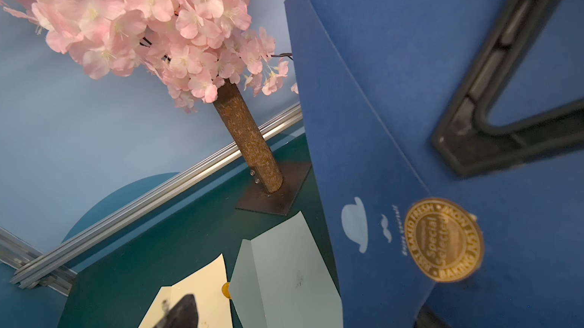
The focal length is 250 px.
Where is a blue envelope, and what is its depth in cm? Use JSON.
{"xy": [392, 18], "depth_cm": 8.9}
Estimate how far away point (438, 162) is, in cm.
7.8
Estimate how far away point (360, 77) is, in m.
0.10
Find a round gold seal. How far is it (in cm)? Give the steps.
Location: (444, 239)
Edges: (410, 252), (477, 225)
Span in pixels = sqrt((477 - 410)^2 + (252 - 225)^2) = 72 px
True span: about 2.1 cm
Depth = focal length * true span / span in pixels = 250 * 2.1 / 72 = 7.3 cm
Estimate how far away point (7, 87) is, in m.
0.41
